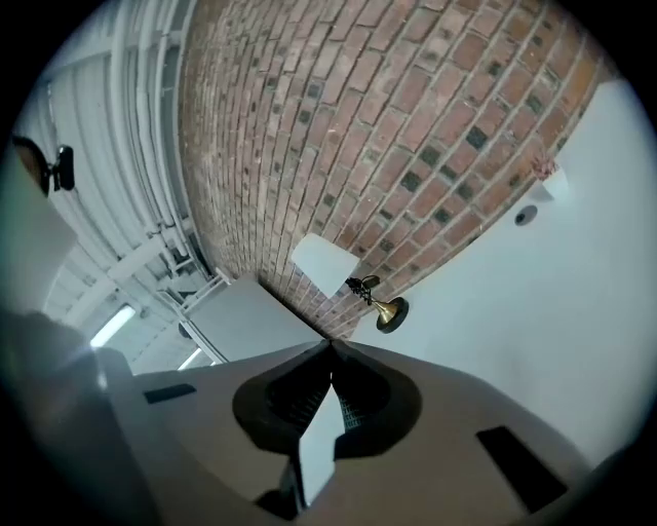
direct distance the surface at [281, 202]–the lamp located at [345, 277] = 41 centimeters
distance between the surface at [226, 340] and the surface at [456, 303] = 107 centimeters
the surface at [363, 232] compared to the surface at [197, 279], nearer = The surface at [363, 232]
